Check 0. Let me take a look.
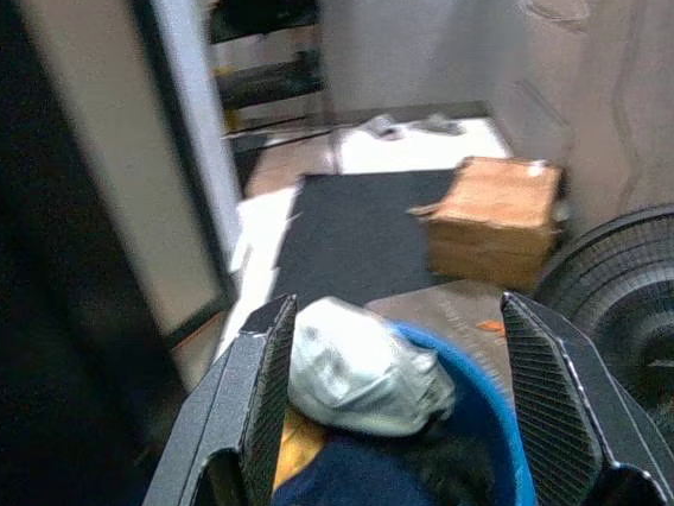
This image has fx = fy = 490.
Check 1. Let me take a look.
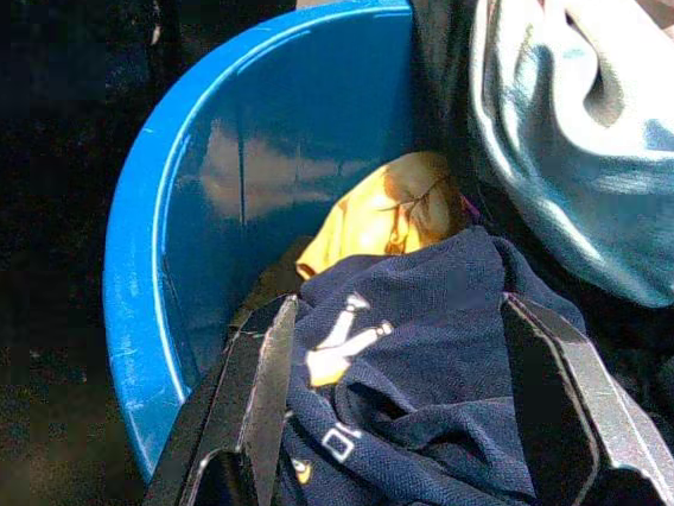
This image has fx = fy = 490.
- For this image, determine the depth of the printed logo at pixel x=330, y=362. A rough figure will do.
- 21cm
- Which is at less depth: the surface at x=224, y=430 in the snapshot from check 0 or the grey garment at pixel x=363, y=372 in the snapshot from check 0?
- The surface at x=224, y=430 in the snapshot from check 0
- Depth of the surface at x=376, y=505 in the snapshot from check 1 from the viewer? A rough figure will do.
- 17cm
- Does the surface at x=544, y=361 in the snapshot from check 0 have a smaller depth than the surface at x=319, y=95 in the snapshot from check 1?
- Yes
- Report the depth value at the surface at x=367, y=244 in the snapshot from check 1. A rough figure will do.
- 30cm
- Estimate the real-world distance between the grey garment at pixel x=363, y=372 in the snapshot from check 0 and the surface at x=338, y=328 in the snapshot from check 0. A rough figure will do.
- 6cm
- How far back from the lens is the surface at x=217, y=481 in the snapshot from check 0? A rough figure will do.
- 7cm
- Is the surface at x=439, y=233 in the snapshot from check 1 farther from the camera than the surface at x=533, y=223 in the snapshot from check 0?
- No
